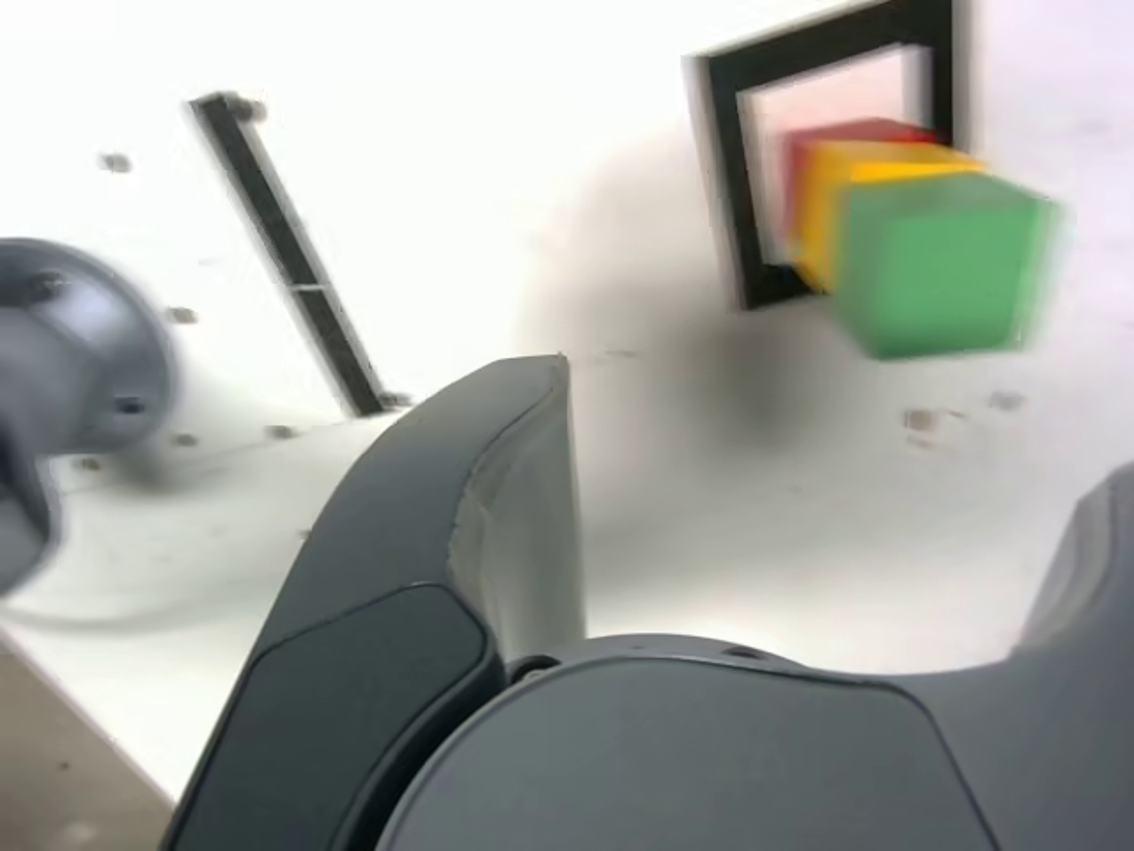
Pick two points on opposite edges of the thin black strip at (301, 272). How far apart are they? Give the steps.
Real size ~ 14.8 cm
Edges: (212, 94), (371, 413)
Size in pixels = sqrt((371 - 212)**2 + (413 - 94)**2) = 356 px
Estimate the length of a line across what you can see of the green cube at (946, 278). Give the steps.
Real size ~ 4.8 cm
Edges: (937, 177), (953, 351)
Size in pixels = sqrt((953 - 937)**2 + (351 - 177)**2) = 175 px
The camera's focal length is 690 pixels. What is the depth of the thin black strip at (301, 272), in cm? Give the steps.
Distance = focal length * real size / size in pixels = 690 * 14.8 / 356 = 28.7 cm
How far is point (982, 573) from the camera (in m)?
0.382
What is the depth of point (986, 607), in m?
0.394
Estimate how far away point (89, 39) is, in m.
0.257
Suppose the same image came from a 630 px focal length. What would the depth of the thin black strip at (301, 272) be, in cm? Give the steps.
Distance = focal length * real size / size in pixels = 630 * 14.8 / 356 = 26.2 cm
